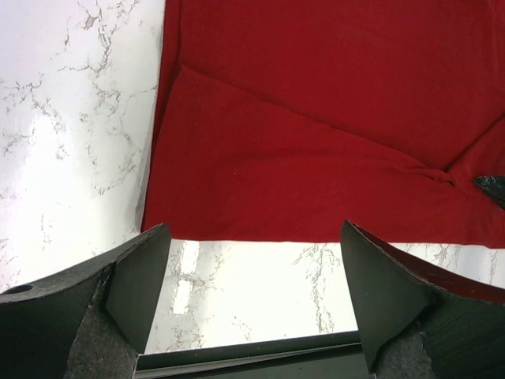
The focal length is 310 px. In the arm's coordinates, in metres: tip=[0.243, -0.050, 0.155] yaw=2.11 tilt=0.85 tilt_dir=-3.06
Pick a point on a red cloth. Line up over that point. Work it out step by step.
Red cloth: at (312, 116)
Where the gripper would land: (183, 191)
Gap right in the picture ≈ 0.140 m
Gap up in the picture ≈ 0.070 m
Picture right, in the arm's axes = (cos(yaw), sin(yaw)) = (cos(2.11), sin(2.11)) = (-0.513, 0.858)
Picture up, in the arm's axes = (-sin(yaw), cos(yaw)) = (-0.858, -0.513)
Move = gap right × picture right + gap up × picture up = 0.140 × (-0.513, 0.858) + 0.070 × (-0.858, -0.513) = (-0.132, 0.084) m
New position = tip + move = (0.243, -0.050) + (-0.132, 0.084) = (0.111, 0.034) m
Length of the move = √((-0.132)² + 0.084²) = 0.156 m
Lined up before moving (within 0.02 m)? 0.156 ≥ 0.02, so no
